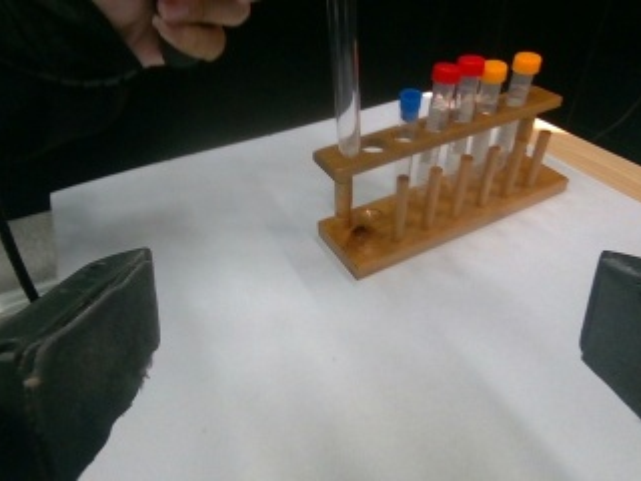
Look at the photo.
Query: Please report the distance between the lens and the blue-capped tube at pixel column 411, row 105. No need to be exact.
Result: approximately 32 cm
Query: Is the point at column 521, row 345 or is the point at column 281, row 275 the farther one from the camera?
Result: the point at column 281, row 275
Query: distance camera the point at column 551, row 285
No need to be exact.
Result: approximately 33 cm
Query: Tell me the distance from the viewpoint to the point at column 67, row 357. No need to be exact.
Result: approximately 6 cm
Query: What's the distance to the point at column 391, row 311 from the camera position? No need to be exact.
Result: approximately 32 cm
